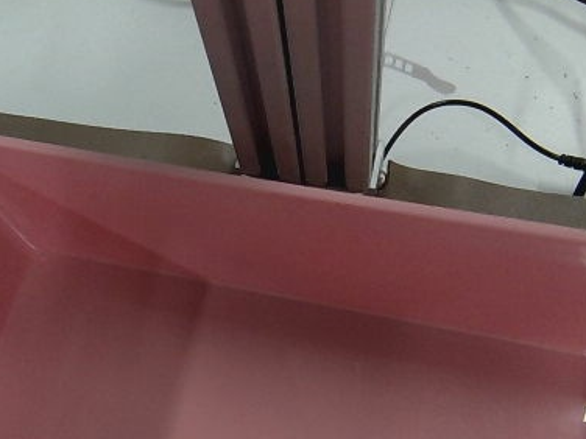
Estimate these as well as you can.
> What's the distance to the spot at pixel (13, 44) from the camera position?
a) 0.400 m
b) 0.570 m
b
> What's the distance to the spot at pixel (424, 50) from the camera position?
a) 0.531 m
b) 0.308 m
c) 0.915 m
a
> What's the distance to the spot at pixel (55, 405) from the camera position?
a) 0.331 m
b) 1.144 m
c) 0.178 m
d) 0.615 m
a
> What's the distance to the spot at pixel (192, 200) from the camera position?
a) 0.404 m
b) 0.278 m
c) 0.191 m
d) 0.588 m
b
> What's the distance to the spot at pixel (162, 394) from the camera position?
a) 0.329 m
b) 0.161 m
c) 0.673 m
a
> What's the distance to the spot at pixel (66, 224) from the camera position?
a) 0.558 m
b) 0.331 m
b
